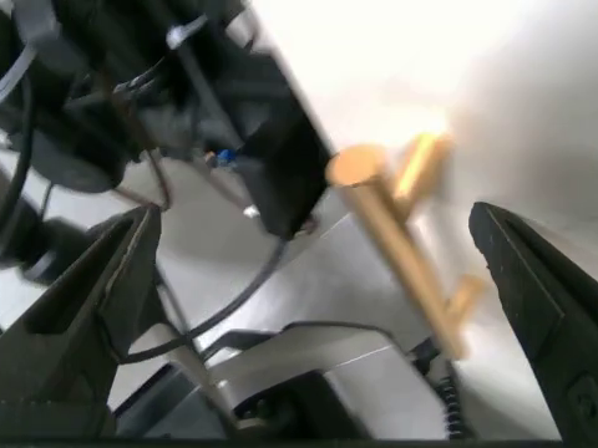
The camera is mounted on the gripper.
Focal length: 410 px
Depth reading at the spot at (x=323, y=250) (cm)? No need to be exact.
=> 94
How far back from the lens is the spot at (x=313, y=288) (cm)? No need to be exact.
=> 90
Let me know the depth of the spot at (x=340, y=296). (Unit: cm) No need to be exact.
=> 87
Is the spot at (x=420, y=364) at less than 100 cm from the camera? Answer yes or no.
=> Yes
Depth of the spot at (x=361, y=280) from the viewer (cm)? No need to be exact.
=> 86
What's the camera depth reading for the spot at (x=226, y=266) (cm)? No need to be exact.
=> 88
What is the direct line distance between the spot at (x=411, y=326) and the spot at (x=361, y=280) (cm)? No need to be exact.
=> 14
Taking 30 cm as the threshold, is the spot at (x=411, y=326) beyond it from the camera? Answer yes or no.
=> Yes
